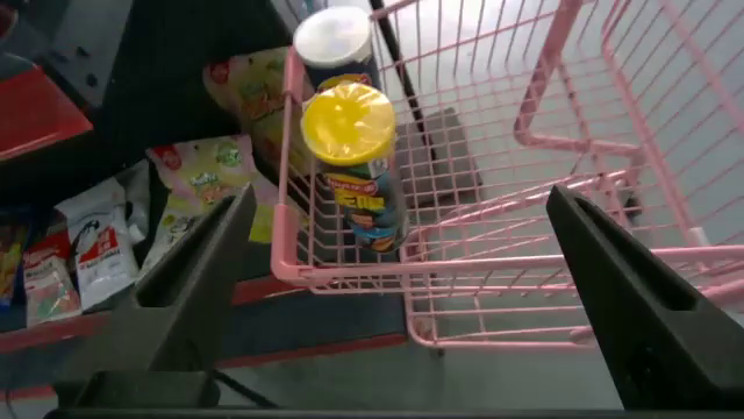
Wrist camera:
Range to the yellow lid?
~27.3 centimetres.

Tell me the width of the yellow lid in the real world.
~6.6 centimetres.

